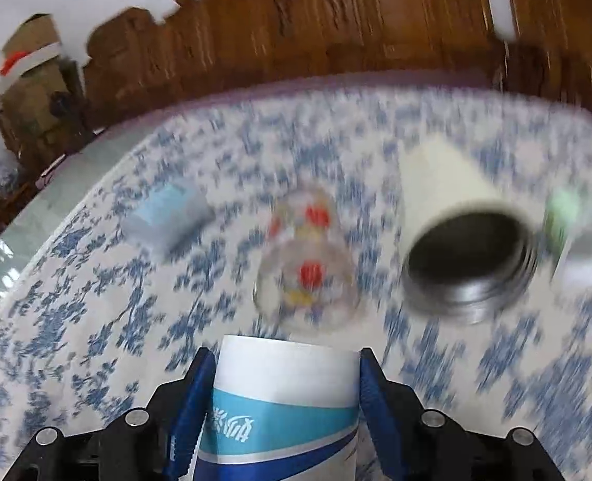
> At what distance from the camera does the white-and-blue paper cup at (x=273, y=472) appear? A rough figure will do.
7 cm.
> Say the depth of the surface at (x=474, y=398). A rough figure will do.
15 cm.
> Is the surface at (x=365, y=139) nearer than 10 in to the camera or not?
No.
